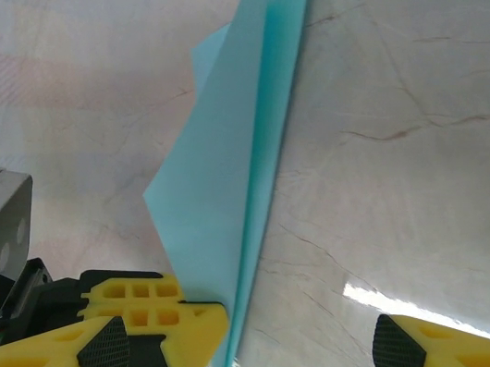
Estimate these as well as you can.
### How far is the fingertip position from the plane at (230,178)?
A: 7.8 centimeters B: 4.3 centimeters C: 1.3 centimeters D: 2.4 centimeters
A

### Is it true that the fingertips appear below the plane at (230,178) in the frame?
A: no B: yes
B

